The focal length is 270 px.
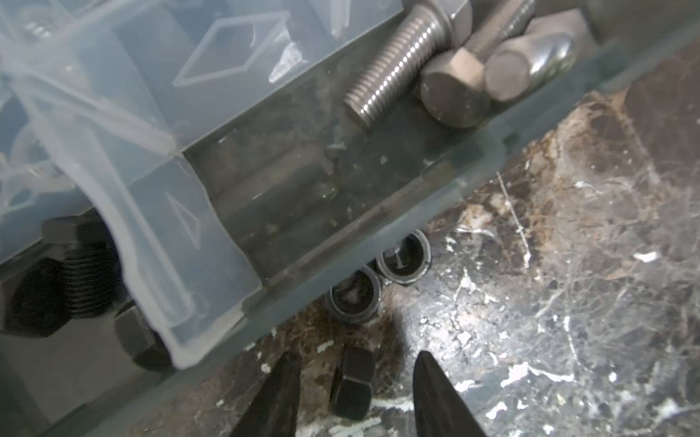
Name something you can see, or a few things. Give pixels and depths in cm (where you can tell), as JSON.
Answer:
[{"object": "black nut", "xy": [353, 386], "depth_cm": 8.9}, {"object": "box", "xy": [412, 220]}, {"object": "marble", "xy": [581, 308], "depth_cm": 11.2}]

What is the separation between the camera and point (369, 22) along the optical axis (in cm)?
10.3

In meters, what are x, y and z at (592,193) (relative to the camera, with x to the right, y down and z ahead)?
(0.103, -0.010, 0.113)

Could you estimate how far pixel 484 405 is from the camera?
0.11 m

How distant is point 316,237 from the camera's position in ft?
0.36

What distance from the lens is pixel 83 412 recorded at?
104 mm

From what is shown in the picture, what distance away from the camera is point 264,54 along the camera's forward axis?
86mm

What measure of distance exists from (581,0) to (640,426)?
0.16 meters

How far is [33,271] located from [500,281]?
6.43 inches

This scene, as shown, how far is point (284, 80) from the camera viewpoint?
0.340ft

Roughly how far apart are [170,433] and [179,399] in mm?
12

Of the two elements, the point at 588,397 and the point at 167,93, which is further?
the point at 588,397

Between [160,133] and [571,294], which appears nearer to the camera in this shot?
[160,133]

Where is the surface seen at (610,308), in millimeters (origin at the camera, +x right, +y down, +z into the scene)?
(109, 35, 112)

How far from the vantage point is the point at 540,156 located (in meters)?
0.11

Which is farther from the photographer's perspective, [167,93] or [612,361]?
[612,361]

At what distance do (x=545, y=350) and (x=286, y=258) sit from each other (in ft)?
0.36

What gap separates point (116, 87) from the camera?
6.5 cm
